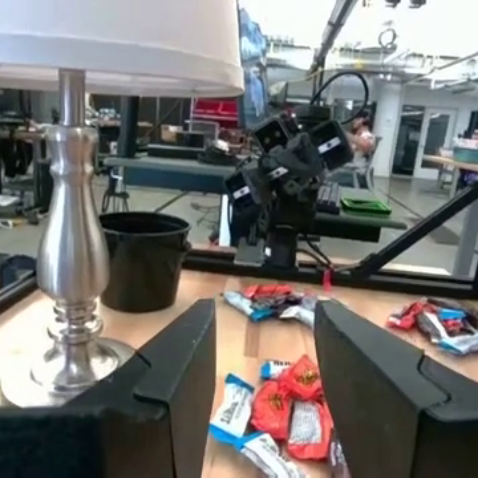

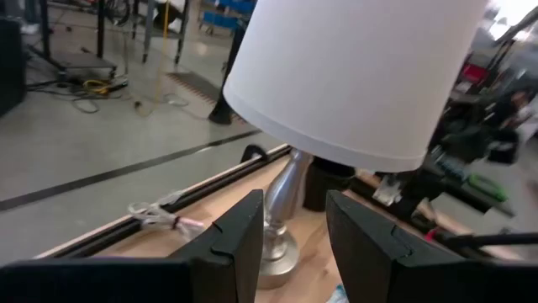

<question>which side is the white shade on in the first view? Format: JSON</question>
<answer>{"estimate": "left"}</answer>
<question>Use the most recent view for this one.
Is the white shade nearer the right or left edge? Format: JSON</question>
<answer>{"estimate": "right"}</answer>
